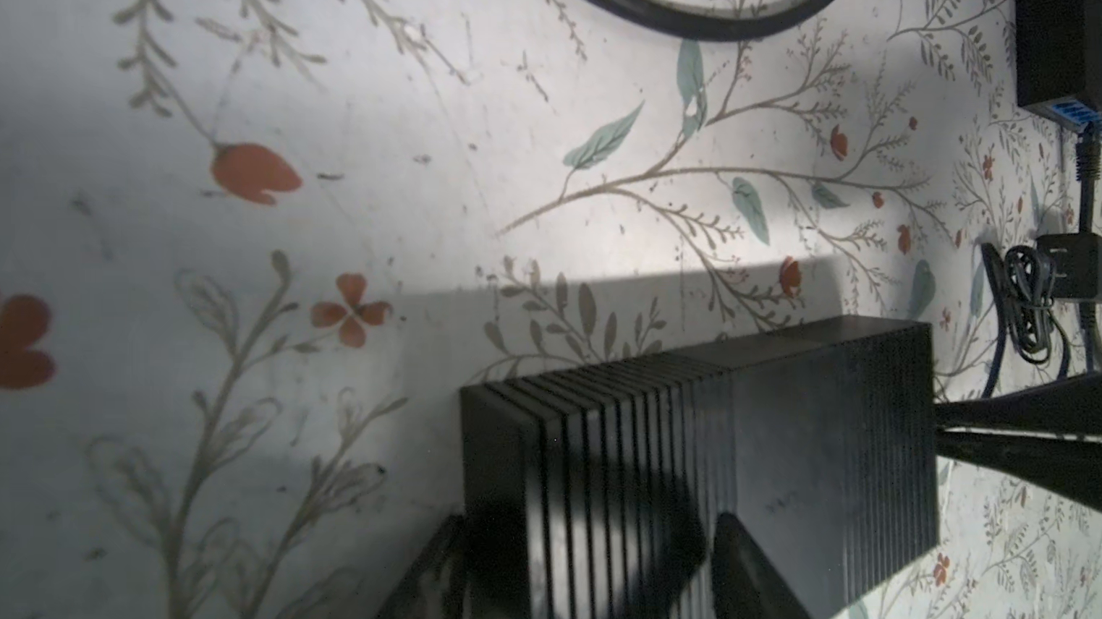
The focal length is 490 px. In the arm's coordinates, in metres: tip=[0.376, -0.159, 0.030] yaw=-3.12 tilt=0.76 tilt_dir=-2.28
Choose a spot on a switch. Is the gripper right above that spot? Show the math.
Switch: pixel (827, 432)
Spot straight below the gripper: (585, 546)
Error right in the picture ≈ 0.064 m
Error up in the picture ≈ 0.014 m
Picture right, in the arm's axes = (cos(yaw), sin(yaw)) = (cos(-3.12), sin(-3.12)) = (-1.000, -0.022)
Picture up, in the arm's axes = (-sin(yaw), cos(yaw)) = (0.022, -1.000)
Move = error right * picture right + error up * picture up = 0.064 * (-1.000, -0.022) + 0.014 * (0.022, -1.000) = (-0.064, -0.015) m
New position = tip + move = (0.376, -0.159) + (-0.064, -0.015) = (0.312, -0.174) m
Length of the move = sqrt((-0.064)^2 + (-0.015)^2) = 0.066 m
Lined up (within 0.02 m)? 0.066 >= 0.02, so no
